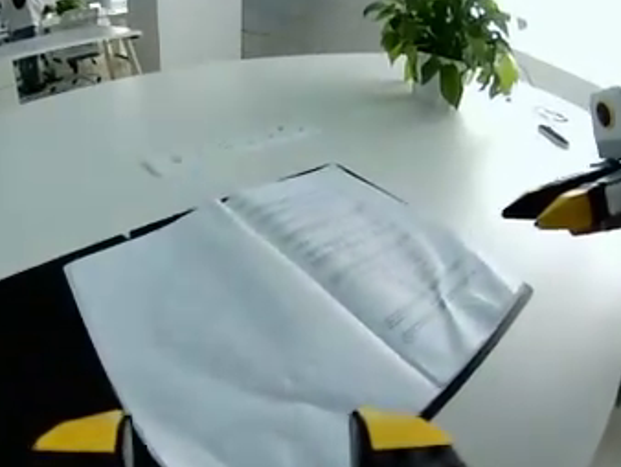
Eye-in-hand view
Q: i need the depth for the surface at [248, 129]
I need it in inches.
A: The surface at [248, 129] sits about 24.9 in away.
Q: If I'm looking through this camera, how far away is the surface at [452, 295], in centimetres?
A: Its depth is about 33.9 cm.
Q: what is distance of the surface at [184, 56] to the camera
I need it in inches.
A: The depth is 103.3 in.
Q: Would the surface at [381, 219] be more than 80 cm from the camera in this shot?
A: Nope.
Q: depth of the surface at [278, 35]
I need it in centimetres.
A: Approximately 325.5 cm.
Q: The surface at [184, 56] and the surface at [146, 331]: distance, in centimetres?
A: Roughly 286.6 cm.
